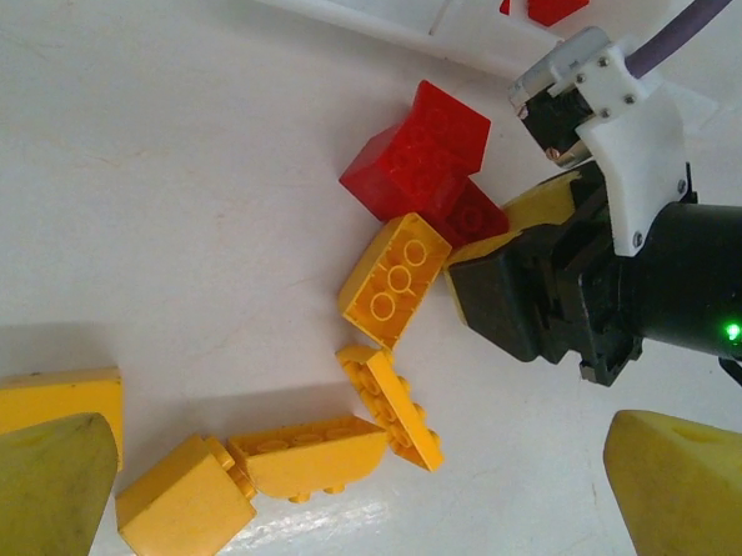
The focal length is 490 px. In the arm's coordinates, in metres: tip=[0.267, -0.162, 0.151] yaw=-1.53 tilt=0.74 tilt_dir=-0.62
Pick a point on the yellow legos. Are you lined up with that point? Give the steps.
Yellow legos: at (306, 450)
Where the gripper would land, going straight down: (204, 370)
Offset right in the image ≈ 0.035 m
Offset up in the image ≈ -0.030 m
Image right, in the arm's axes = (cos(yaw), sin(yaw)) = (cos(-1.53), sin(-1.53)) = (0.041, -0.999)
Image up, in the arm's axes = (-sin(yaw), cos(yaw)) = (0.999, 0.041)
Move = offset right * image right + offset up * image up = 0.035 * (0.041, -0.999) + (-0.030) * (0.999, 0.041) = (-0.029, -0.036) m
Goal = tip + move = (0.267, -0.162) + (-0.029, -0.036) = (0.238, -0.198) m
Distance to move = sqrt((-0.029)^2 + (-0.036)^2) = 0.046 m
Lined up (within 0.02 m)? 0.046 >= 0.02, so no
